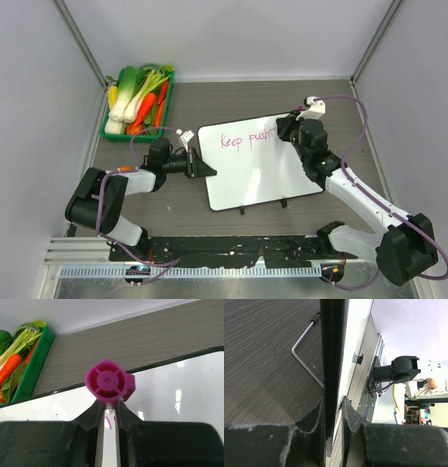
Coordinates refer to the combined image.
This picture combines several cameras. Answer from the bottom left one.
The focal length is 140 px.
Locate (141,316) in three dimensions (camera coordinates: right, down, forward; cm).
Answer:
(10.3, -23.5, 48.2)

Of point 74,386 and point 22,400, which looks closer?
point 74,386

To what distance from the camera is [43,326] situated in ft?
1.918

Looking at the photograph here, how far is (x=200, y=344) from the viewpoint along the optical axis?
0.359 m

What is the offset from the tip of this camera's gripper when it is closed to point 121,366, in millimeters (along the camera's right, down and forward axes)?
(29, -69, 276)

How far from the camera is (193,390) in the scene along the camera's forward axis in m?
0.161

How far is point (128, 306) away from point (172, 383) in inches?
17.30

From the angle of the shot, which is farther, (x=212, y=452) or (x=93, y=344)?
(x=93, y=344)

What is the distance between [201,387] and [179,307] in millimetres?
390

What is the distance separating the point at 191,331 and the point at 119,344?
0.706 ft

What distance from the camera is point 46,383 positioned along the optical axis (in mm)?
522

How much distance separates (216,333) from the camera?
35.6 centimetres

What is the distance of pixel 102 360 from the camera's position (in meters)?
0.464

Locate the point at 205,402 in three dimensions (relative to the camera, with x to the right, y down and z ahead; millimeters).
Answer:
(109, 23, 159)

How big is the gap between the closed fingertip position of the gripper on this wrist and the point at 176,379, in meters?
0.084

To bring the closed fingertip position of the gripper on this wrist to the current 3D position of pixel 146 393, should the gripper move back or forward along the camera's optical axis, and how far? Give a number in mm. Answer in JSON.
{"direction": "forward", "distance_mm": 28}

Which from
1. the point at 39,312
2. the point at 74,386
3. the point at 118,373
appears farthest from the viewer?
the point at 39,312

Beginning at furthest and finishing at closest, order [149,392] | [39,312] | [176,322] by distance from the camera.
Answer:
1. [39,312]
2. [176,322]
3. [149,392]

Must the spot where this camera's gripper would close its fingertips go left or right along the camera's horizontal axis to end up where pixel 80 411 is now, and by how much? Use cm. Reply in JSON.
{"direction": "left", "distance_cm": 4.7}

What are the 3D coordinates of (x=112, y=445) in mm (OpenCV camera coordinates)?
(0, 94, 204)

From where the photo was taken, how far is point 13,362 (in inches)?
20.00

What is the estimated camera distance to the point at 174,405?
0.557 ft

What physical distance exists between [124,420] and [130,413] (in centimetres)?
1.5

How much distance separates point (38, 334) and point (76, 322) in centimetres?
17.4

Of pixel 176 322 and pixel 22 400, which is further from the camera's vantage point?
pixel 176 322

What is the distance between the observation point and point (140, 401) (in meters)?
0.182

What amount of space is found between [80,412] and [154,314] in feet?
1.385
